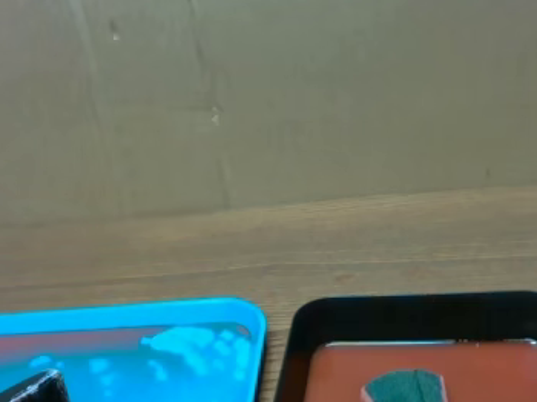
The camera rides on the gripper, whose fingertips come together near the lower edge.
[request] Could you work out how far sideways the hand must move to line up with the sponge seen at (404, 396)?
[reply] The left/right gap between the gripper fingers and the sponge seen at (404, 396) measures 5.8 cm to the right.
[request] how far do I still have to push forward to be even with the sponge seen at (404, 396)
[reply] Looking down the gripper's axis, the fingertips are behind the sponge seen at (404, 396) by 15.2 cm.
